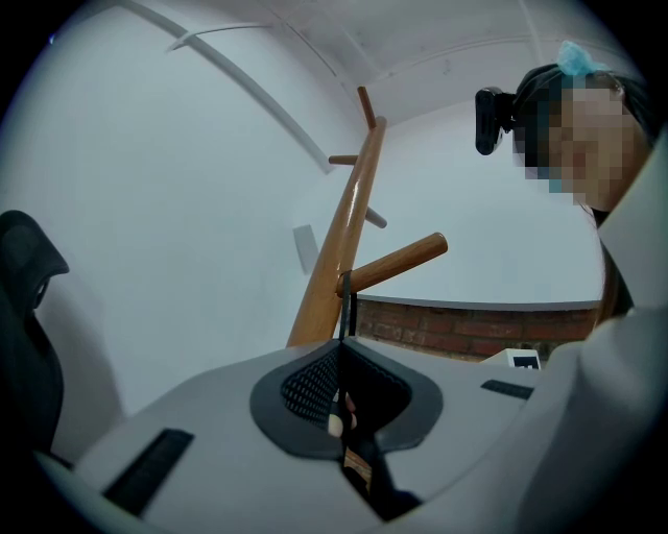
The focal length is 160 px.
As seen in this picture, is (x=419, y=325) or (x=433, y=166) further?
(x=433, y=166)

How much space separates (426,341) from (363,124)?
1.734 meters

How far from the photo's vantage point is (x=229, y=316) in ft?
1.657

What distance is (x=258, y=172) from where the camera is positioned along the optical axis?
1.962ft

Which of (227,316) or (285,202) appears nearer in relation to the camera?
(227,316)

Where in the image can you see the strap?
(344, 311)

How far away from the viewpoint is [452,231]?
47.2 centimetres

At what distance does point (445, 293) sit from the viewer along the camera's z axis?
1.318 feet

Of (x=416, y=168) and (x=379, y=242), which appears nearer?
(x=379, y=242)

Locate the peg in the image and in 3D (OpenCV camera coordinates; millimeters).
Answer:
(396, 262), at (44, -2, 108)

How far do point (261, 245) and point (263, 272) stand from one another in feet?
0.373

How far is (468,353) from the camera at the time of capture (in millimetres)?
368

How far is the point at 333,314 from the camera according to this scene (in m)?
0.124

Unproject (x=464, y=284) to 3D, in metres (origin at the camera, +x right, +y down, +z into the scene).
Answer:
(0.374, 0.057, 0.375)

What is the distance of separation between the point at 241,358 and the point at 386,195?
3.361 ft

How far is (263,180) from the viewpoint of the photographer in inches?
24.34

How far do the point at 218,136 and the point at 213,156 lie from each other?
11.1 cm

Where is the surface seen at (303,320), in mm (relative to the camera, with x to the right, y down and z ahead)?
(-26, 46, 123)

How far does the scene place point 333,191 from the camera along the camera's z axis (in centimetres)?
78.3
